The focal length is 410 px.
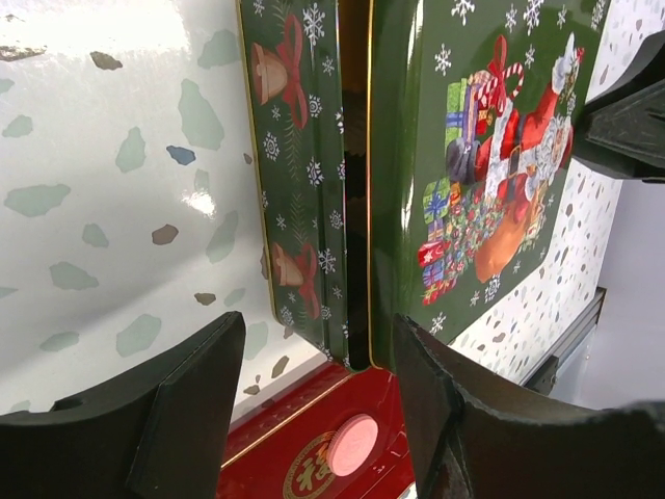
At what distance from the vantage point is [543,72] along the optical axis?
0.18 m

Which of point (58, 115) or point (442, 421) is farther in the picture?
point (58, 115)

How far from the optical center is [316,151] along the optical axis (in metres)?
0.14

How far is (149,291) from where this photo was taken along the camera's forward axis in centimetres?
16.1

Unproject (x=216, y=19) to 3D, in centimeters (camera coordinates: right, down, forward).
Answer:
(-4.5, -8.5, 14.7)

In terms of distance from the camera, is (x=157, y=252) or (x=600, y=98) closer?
(x=157, y=252)

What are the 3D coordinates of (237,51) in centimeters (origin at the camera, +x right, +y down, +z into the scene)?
(-3.9, -7.8, 15.6)

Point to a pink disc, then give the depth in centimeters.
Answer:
(353, 444), 28.0 centimeters

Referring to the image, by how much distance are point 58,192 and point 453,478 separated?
140 mm

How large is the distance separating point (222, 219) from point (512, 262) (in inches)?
6.21

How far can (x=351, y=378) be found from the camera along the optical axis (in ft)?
0.88

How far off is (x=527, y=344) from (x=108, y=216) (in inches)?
20.01

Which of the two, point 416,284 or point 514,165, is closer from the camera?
point 416,284

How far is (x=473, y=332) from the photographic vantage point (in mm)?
386

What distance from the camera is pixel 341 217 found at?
142mm

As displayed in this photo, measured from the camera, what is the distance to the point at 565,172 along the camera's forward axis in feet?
0.80

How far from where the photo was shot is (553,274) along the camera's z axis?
500 mm
